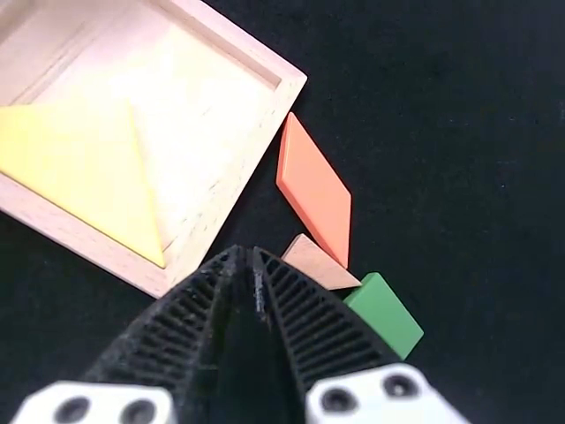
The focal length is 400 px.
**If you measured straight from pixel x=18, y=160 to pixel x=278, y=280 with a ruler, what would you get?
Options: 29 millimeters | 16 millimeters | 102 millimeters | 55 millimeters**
102 millimeters

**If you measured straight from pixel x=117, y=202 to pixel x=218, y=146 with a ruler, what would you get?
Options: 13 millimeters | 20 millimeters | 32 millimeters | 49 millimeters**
49 millimeters

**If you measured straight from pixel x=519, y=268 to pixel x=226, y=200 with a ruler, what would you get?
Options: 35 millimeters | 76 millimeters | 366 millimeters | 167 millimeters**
167 millimeters

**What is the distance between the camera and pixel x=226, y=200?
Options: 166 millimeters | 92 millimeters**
166 millimeters

